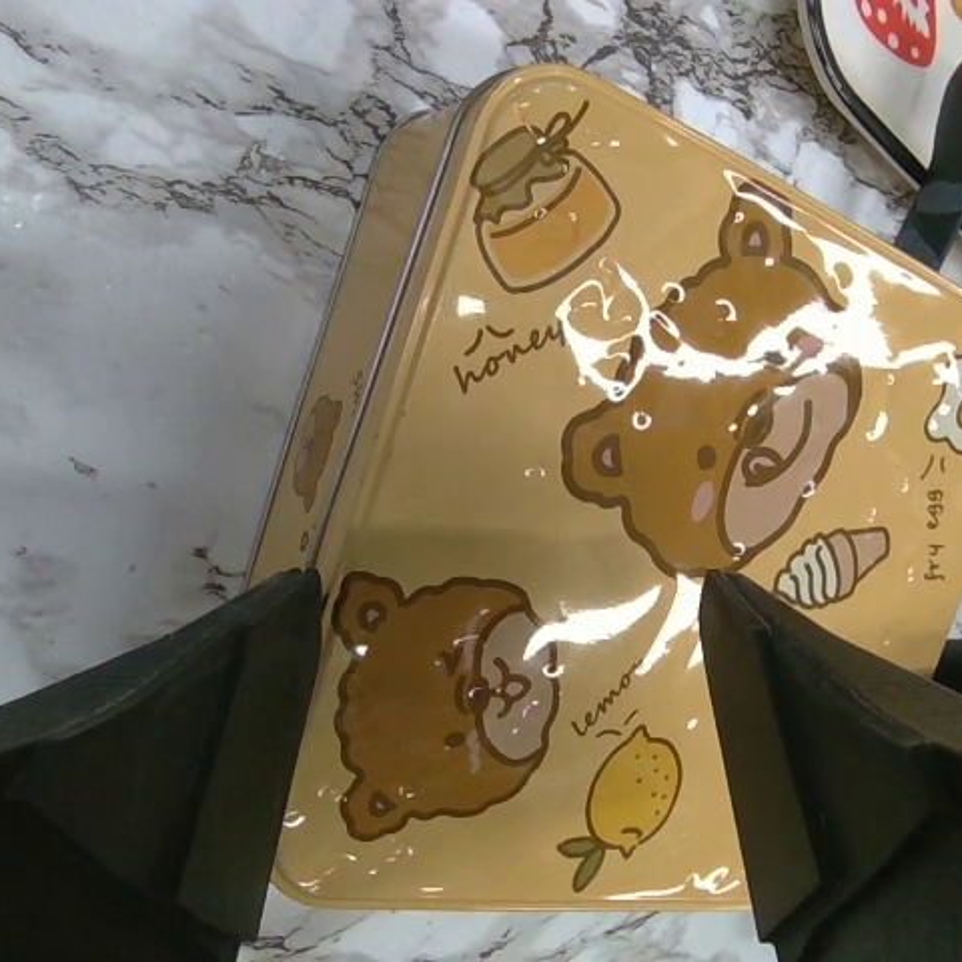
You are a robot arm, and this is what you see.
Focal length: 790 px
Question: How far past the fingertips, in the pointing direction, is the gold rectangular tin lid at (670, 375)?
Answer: around 4.8 centimetres

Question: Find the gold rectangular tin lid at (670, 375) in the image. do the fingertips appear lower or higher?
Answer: lower

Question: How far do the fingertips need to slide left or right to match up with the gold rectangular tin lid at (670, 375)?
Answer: right 3.4 centimetres

